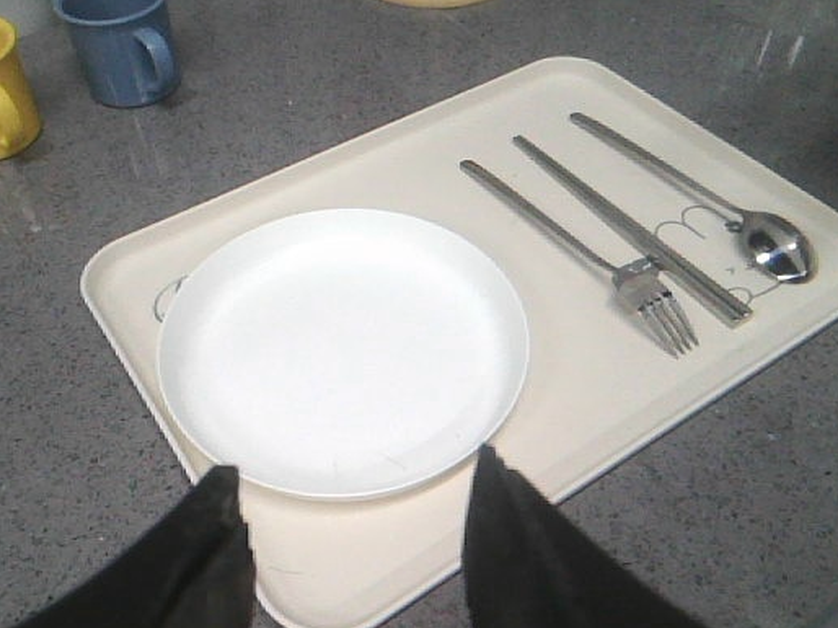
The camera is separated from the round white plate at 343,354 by 16.1 inches.
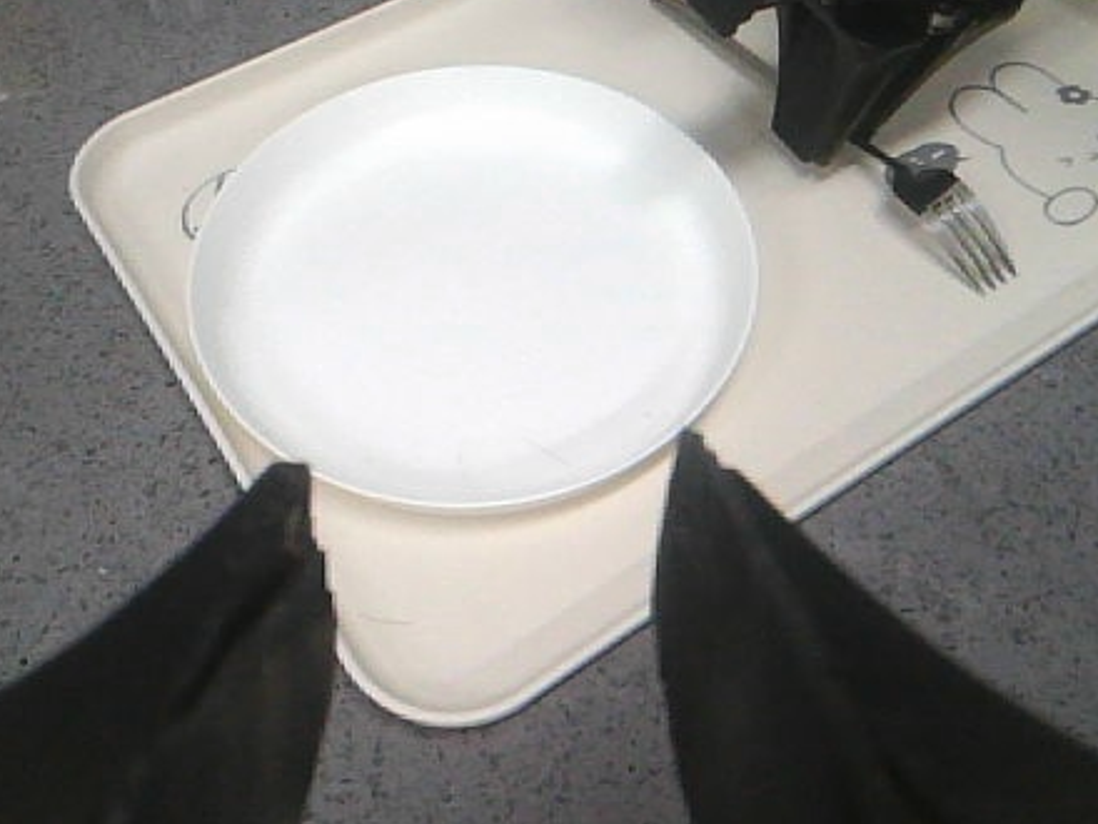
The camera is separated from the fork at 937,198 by 16.1 inches.
